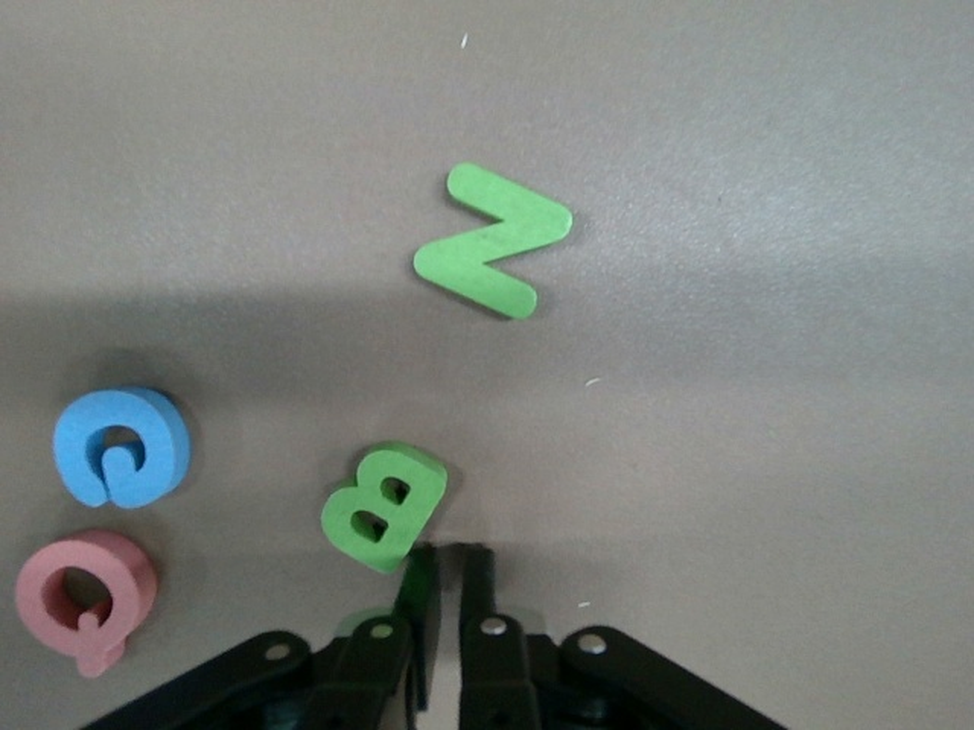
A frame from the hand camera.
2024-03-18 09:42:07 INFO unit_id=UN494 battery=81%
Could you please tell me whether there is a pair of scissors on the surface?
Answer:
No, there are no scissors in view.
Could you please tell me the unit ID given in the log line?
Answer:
The unit ID is UN494.
Looking at this frame, should the TCP go left to align with the blue letter located at <119, 446>?
Answer:
yes
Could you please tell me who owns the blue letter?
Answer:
Sorry, I can't tell from the photo.
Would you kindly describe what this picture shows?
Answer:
Four colourful letter shapes, two green, one blue and one pink, lie on a plain grey surface, with a black gripper at the bottom edge.
Relative to the gripper's current aim, how far over and up or down is the red letter located at <84, 596>? Give it in cm.
Answer:
10.2cm to the left and 0.4cm down, roughly.
how much up/down does the arm need to go, in the tool frame, to face the blue letter located at <119, 446> straight on
Give it in cm.
Answer:
I'd say 4.1cm up.
